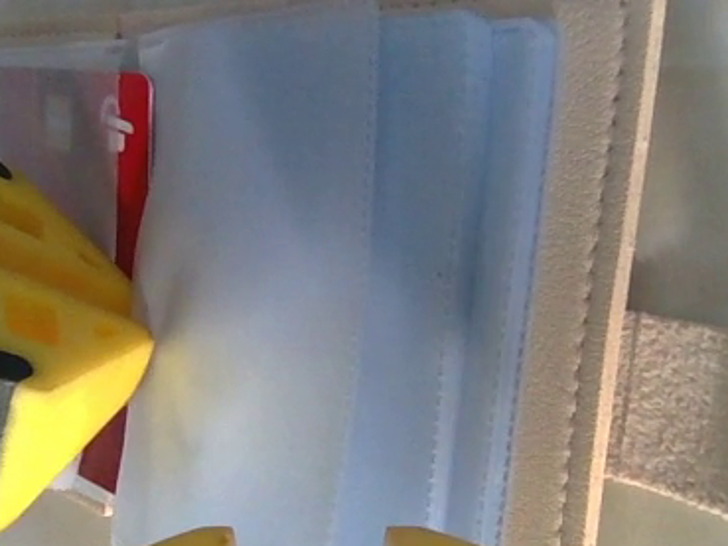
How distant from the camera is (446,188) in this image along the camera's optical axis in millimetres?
106

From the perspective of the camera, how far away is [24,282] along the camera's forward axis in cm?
11.9

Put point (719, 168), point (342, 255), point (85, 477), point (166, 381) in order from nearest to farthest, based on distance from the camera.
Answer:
point (719, 168) → point (342, 255) → point (166, 381) → point (85, 477)

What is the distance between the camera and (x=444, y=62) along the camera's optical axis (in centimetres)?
10.4

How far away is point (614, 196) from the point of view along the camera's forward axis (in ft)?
0.328

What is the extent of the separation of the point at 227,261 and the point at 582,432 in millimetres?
61

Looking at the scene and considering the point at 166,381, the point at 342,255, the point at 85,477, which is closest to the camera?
the point at 342,255

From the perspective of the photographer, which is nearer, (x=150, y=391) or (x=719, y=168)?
(x=719, y=168)

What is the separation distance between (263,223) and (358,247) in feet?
0.059

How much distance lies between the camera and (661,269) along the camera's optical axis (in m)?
0.097

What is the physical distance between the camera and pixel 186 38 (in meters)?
0.132

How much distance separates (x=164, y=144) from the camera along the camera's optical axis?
138 millimetres

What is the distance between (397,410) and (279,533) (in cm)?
3.1

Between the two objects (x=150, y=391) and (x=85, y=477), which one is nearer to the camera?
(x=150, y=391)

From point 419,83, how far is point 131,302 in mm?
71

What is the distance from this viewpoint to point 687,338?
0.315 feet

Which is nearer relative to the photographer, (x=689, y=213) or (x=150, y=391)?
(x=689, y=213)

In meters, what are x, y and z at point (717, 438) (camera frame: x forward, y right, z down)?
(0.095, 0.042, 0.020)

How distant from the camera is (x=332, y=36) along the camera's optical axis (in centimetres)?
11.3

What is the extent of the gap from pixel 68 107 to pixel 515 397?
10.7 centimetres

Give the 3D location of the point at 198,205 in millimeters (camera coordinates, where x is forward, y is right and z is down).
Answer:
(131, -28, -11)

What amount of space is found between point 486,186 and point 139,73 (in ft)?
0.240

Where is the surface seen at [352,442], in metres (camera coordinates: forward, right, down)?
(0.117, -0.002, 0.026)
